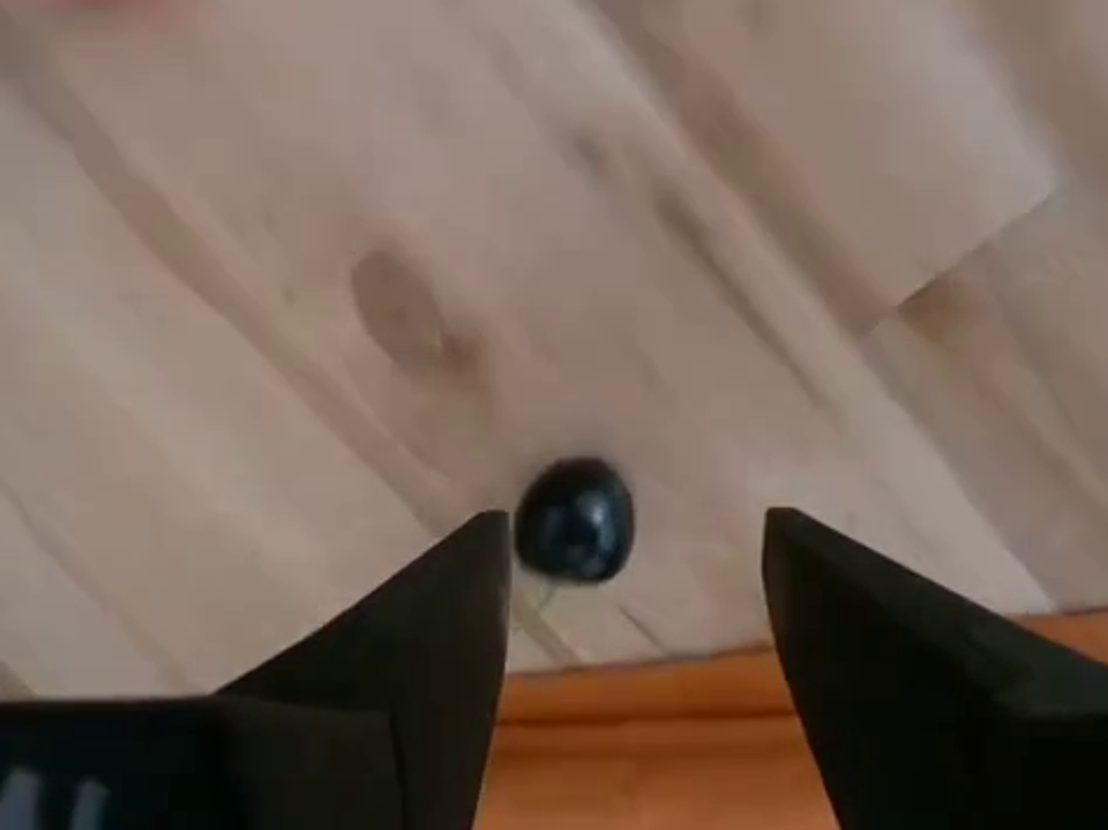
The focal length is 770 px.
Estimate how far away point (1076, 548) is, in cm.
14.8
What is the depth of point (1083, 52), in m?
0.124
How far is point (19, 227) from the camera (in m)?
0.166
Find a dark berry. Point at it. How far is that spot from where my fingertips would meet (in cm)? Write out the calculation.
Where the fingertips would meet: at (651, 540), depth: about 10.9 cm
Dark berry: at (573, 524), depth: about 14.8 cm
Ahead = object depth - fingertip depth = 14.8 - 10.9 = 3.9 cm
Right of the fingertips: about -1.1 cm
Down from the fingertips: about 0.4 cm
Distance = sqrt(ahead^2 + right^2 + down^2) = sqrt(3.9^2 + (-1.1)^2 + 0.4^2) = 4.1 cm
